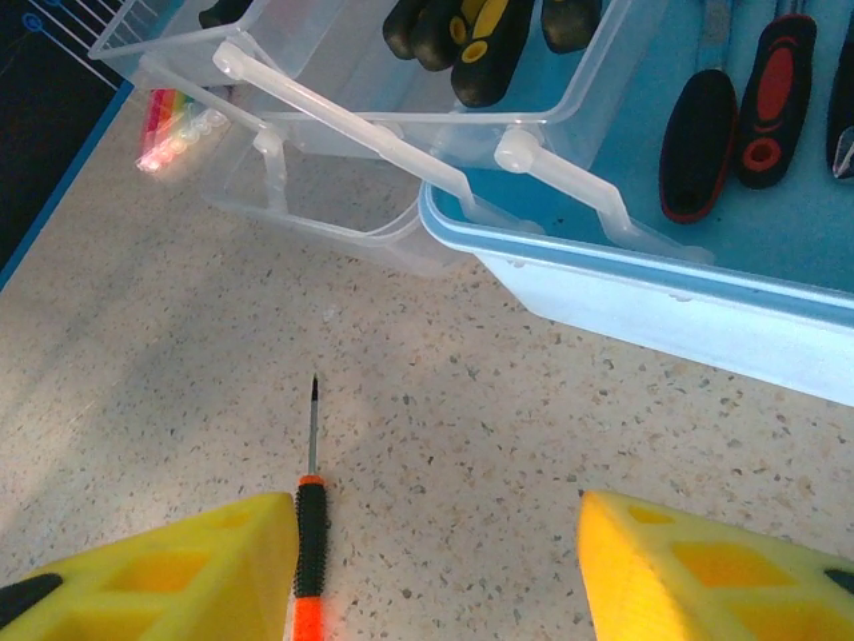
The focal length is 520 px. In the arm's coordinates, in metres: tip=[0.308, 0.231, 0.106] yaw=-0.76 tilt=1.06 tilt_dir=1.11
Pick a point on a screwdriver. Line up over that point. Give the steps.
Screwdriver: at (778, 90)
Going straight down, the gripper lands at: (577, 566)
Offset right in the picture ≈ 0.096 m
Offset up in the picture ≈ 0.141 m
Picture right, in the arm's axes = (cos(yaw), sin(yaw)) = (cos(-0.76), sin(-0.76)) = (0.725, -0.689)
Picture up, in the arm's axes = (-sin(yaw), cos(yaw)) = (0.689, 0.725)
Move = offset right × picture right + offset up × picture up = 0.096 × (0.725, -0.689) + 0.141 × (0.689, 0.725) = (0.167, 0.036) m
Goal = tip + move = (0.308, 0.231) + (0.167, 0.036) = (0.475, 0.267) m
Distance to move = √(0.167² + 0.036²) = 0.171 m
Already lined up (within 0.02 m)? 0.171 ≥ 0.02, so no
